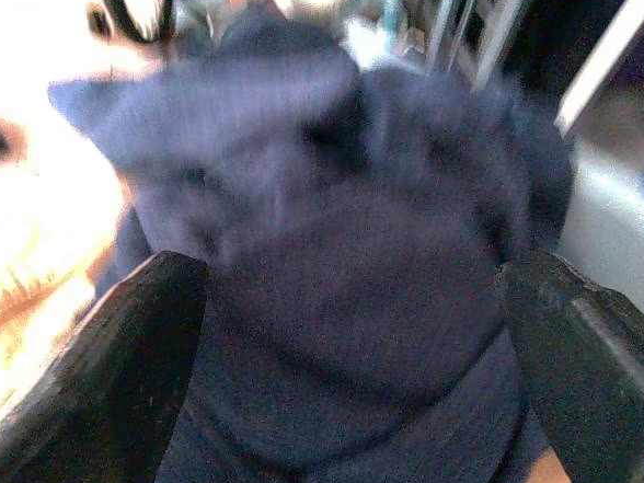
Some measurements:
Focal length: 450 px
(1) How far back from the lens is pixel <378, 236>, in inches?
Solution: 4.3 inches.
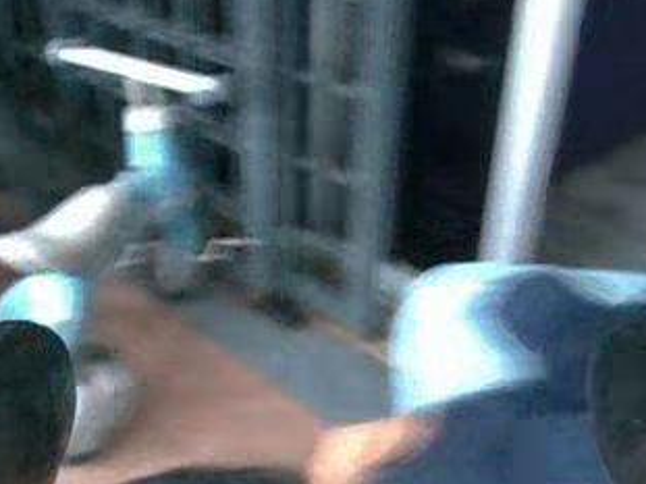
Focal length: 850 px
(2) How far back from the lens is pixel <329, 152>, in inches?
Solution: 47.6 inches.
